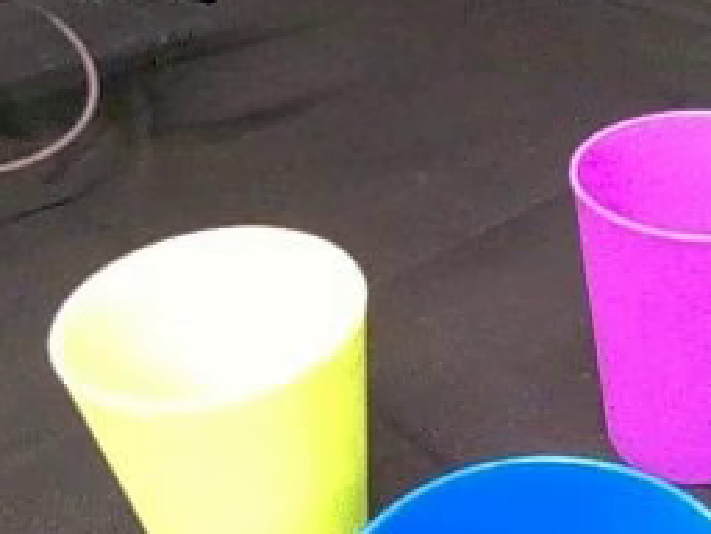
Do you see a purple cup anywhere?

Yes.

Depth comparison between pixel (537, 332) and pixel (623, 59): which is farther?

Pixel (623, 59).

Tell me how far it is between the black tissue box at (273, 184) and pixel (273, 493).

No black tissue box visible.

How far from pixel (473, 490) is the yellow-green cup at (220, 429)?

Around 5.2 centimetres.

